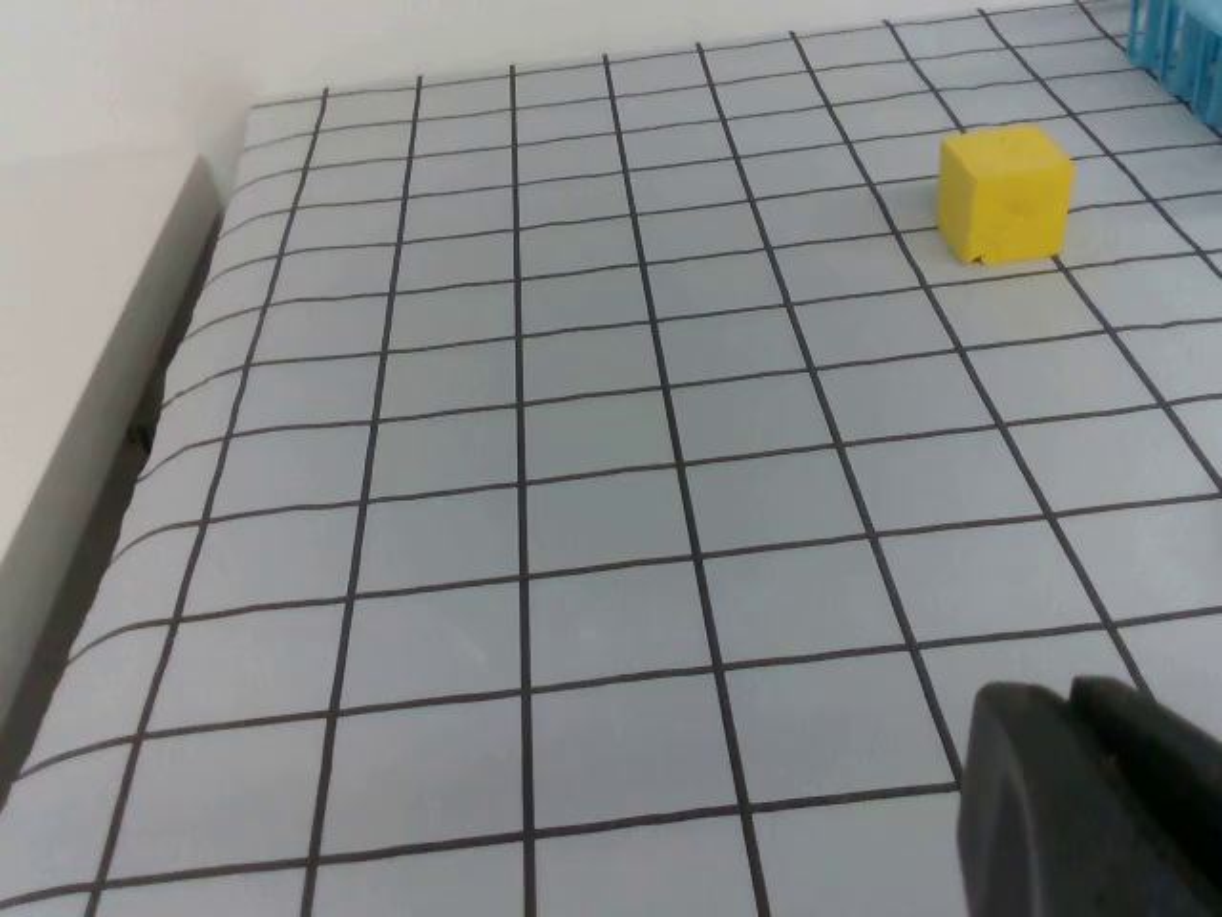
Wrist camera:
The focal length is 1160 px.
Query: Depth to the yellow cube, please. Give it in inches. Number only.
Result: 16.7
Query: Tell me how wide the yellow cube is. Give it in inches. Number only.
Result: 1.9
